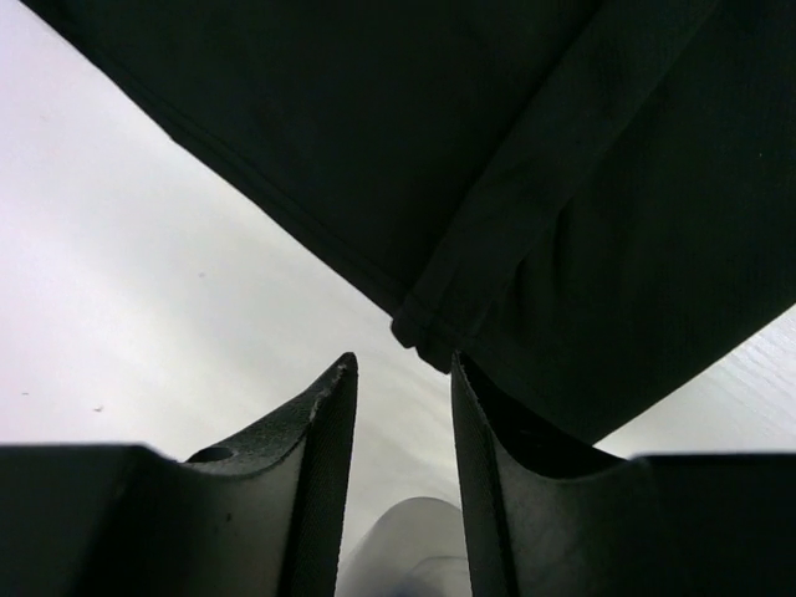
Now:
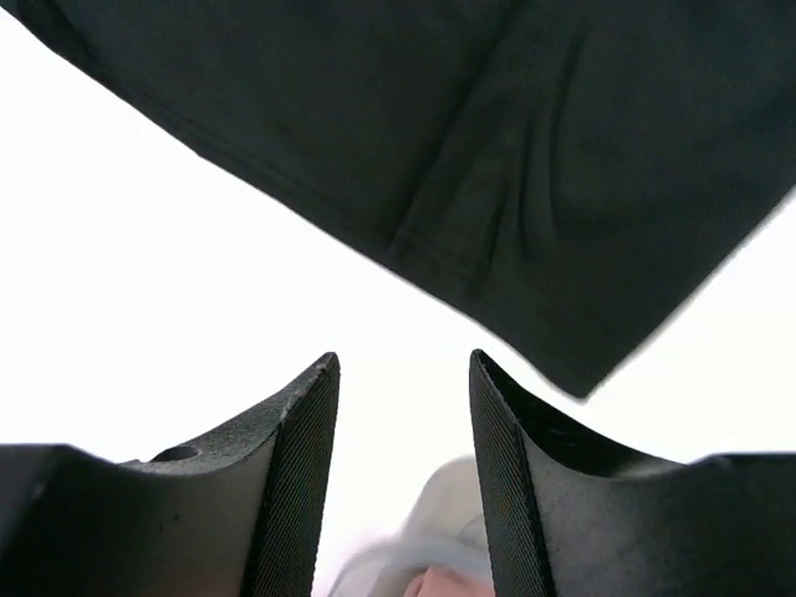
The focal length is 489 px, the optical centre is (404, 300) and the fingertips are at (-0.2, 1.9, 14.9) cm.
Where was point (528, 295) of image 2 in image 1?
[517, 353]
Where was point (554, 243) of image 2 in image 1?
[549, 308]
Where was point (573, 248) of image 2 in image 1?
[573, 313]
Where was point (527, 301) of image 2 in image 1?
[516, 359]
